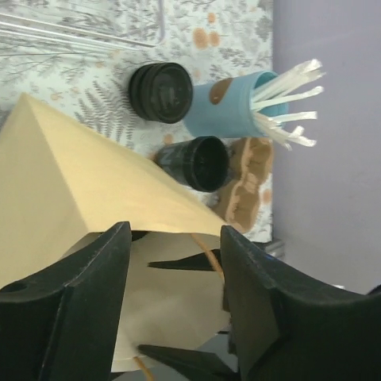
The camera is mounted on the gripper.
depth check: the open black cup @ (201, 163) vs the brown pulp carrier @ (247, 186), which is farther I'd go with the brown pulp carrier.
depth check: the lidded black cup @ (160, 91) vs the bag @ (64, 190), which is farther I'd go with the lidded black cup.
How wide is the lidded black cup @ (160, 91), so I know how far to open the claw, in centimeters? That'd be about 10.3 cm.
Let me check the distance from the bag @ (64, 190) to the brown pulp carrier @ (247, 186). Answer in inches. Somewhere around 19.8 in.
